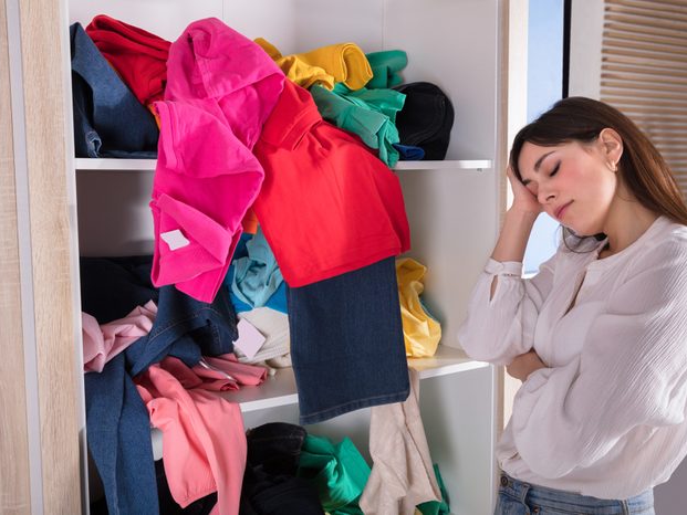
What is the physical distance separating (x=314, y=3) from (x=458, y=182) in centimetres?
64

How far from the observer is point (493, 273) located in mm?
1696

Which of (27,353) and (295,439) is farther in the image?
(295,439)

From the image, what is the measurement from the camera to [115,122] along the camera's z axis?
159 centimetres

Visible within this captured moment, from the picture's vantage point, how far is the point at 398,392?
6.09ft

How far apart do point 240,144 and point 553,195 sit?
63 cm

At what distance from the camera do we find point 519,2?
1913 millimetres

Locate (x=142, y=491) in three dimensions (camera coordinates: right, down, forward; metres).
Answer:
(-0.41, 0.47, 1.57)

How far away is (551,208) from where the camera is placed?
1.54 meters

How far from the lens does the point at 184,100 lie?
1585mm

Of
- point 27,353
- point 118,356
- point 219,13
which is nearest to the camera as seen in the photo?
point 27,353

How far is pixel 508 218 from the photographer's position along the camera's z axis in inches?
67.0

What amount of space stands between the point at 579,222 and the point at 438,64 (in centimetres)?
76

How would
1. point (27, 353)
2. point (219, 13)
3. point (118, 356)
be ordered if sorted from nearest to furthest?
point (27, 353) → point (118, 356) → point (219, 13)

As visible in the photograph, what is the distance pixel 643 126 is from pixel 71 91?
1.93 metres

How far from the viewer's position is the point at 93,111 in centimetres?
158

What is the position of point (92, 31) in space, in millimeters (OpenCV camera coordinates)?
(-540, -486, 1680)

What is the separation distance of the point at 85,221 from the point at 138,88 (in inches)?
16.5

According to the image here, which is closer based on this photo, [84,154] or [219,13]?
[84,154]

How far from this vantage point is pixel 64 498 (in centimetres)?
146

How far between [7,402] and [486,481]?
123cm

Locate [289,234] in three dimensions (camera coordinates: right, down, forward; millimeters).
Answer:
(-117, -49, 1688)
